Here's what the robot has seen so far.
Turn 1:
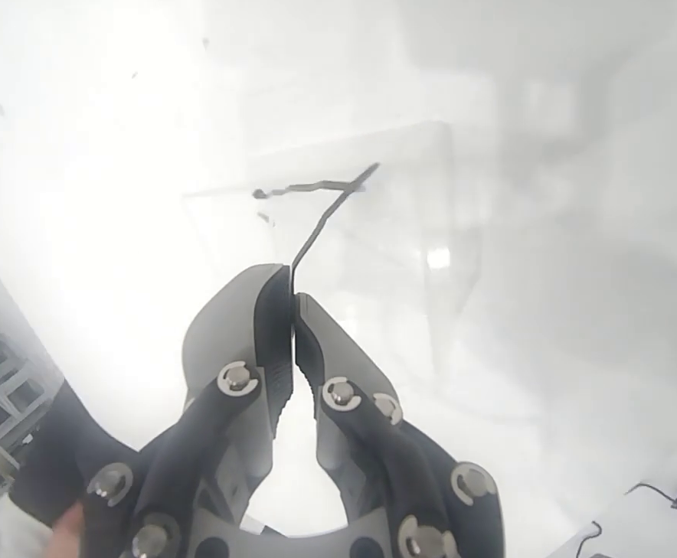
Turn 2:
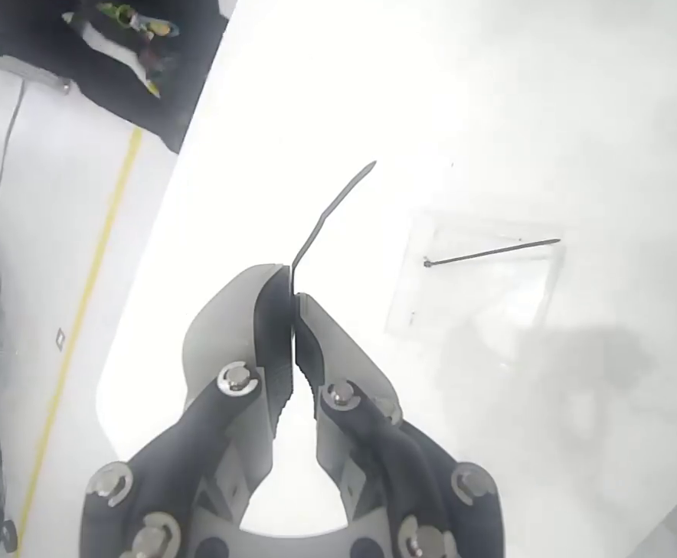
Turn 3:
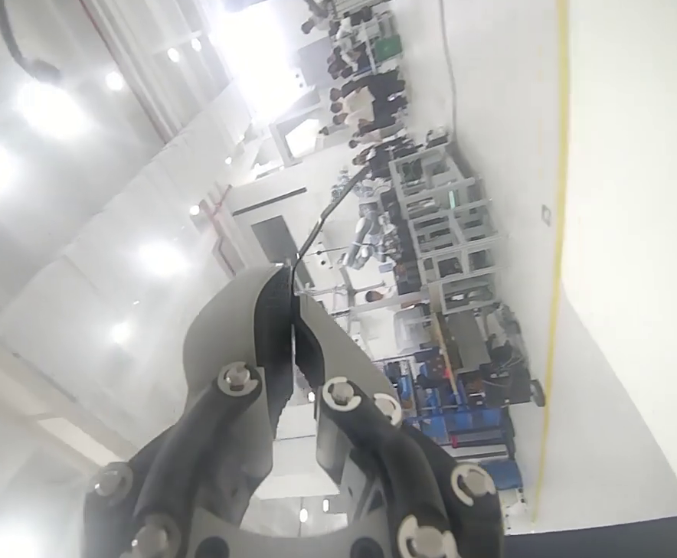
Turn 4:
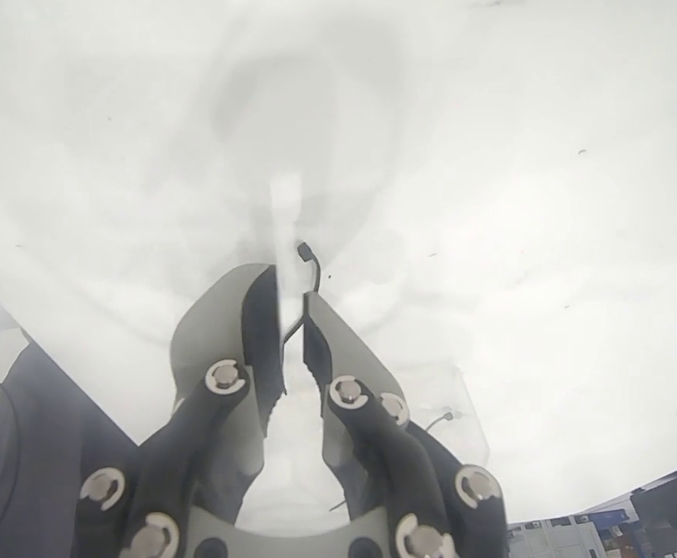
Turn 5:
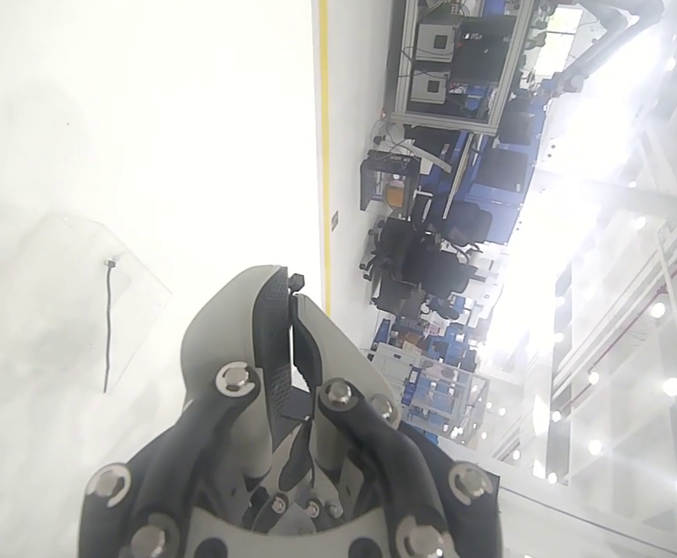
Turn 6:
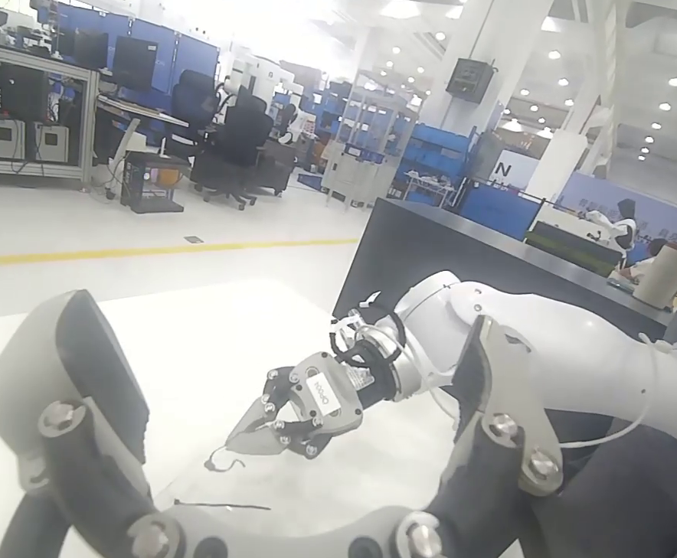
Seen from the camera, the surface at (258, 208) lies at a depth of 429.6 centimetres.
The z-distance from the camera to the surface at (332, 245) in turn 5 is 301.2 centimetres.
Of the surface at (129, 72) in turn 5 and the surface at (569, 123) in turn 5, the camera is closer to the surface at (129, 72) in turn 5.
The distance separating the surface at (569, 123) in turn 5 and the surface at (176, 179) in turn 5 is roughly 815.3 centimetres.
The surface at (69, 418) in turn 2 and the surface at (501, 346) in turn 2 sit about 262.7 centimetres from each other.
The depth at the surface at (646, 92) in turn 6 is 657.0 centimetres.
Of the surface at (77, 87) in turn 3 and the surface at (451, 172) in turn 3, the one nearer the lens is the surface at (451, 172) in turn 3.
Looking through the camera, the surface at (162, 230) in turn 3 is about 597.3 centimetres away.
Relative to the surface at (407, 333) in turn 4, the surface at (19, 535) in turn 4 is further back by 25.0 centimetres.
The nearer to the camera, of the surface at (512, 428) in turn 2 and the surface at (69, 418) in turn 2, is the surface at (512, 428) in turn 2.
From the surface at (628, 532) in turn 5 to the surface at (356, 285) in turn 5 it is 620.1 centimetres.
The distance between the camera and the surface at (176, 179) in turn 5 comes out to 32.1 centimetres.
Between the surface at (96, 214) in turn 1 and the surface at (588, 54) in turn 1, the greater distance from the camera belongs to the surface at (96, 214) in turn 1.
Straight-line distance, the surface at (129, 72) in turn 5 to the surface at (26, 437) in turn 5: 27.6 centimetres.
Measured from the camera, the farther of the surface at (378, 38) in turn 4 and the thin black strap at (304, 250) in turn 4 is the thin black strap at (304, 250) in turn 4.
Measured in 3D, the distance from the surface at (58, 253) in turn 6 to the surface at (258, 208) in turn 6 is 256.8 centimetres.
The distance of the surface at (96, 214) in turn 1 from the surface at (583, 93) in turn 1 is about 27.8 centimetres.
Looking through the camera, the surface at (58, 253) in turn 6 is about 191.0 centimetres away.
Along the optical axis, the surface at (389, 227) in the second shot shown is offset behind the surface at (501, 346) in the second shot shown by 5.5 centimetres.
